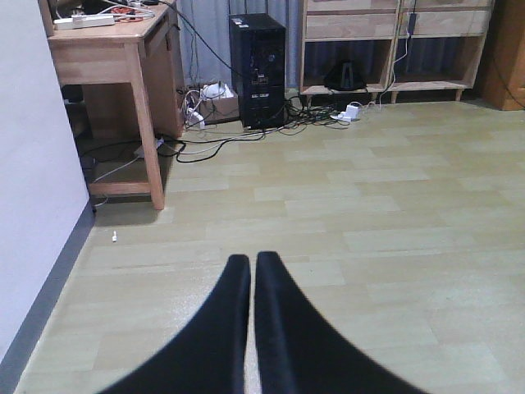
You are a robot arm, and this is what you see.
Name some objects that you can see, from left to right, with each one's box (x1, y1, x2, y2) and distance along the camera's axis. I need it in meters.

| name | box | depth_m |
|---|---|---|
| wooden desk | [48, 4, 183, 209] | 1.448 |
| small white object | [53, 15, 115, 30] | 1.516 |
| white cable | [97, 0, 155, 20] | 1.758 |
| small white object | [187, 110, 206, 130] | 2.570 |
| black computer tower | [230, 13, 285, 129] | 2.262 |
| brown wooden cabinet | [299, 0, 494, 102] | 2.684 |
| black bag | [323, 60, 367, 91] | 2.735 |
| small white object | [331, 104, 359, 122] | 2.599 |
| brown wooden cabinet | [477, 0, 525, 110] | 2.679 |

